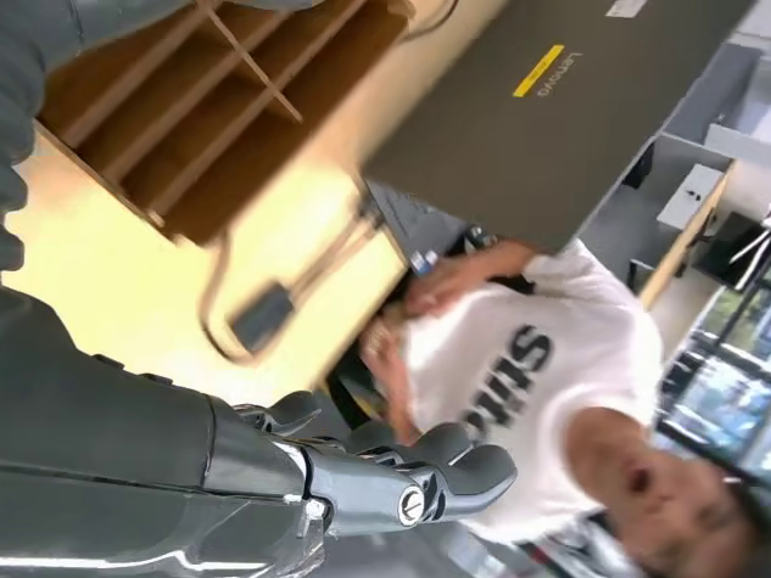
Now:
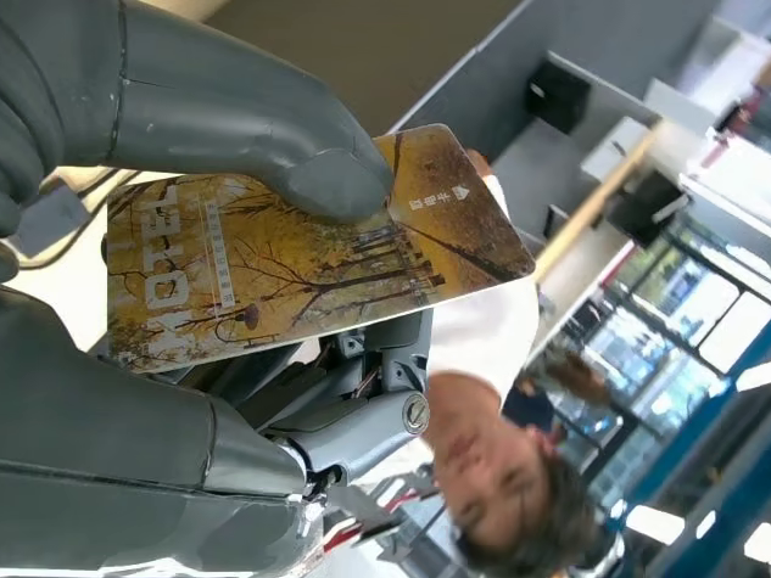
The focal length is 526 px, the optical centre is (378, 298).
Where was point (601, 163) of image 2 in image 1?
[678, 212]
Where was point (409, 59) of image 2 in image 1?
[582, 150]
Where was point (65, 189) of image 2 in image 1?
[276, 287]
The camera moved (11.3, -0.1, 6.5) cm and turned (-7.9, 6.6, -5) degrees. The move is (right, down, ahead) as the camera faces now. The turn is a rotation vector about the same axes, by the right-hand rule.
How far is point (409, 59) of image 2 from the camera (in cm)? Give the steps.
Same point in image 1: (582, 150)
Lens distortion: small
With the camera's turn undone = (582, 150) rotated by (7.9, -6.6, 5) degrees = (538, 92)
Disparity in x = 538 - 409 = 129 px
Pixels from centre = 538 - 378 = 160 px
Depth = (focal length * move right - pixels from centre * move ahead) / disparity = (526 * 11.3 - 160 * 6.5) / 129 = (5943.8 - 1040) / 129 = 4903.8 / 129 = 38.0 cm
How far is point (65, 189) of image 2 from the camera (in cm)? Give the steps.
Same point in image 1: (276, 287)
Lens distortion: small
With the camera's turn undone = (276, 287) rotated by (7.9, -6.6, 5) degrees = (214, 200)
Disparity in x = 214 - 65 = 149 px
Pixels from centre = 214 - 378 = -164 px
Depth = (focal length * move right - pixels from centre * move ahead) / disparity = (526 * 11.3 - (-164) * 6.5) / 149 = (5943.8 - (-1066)) / 149 = 7009.8 / 149 = 47.0 cm
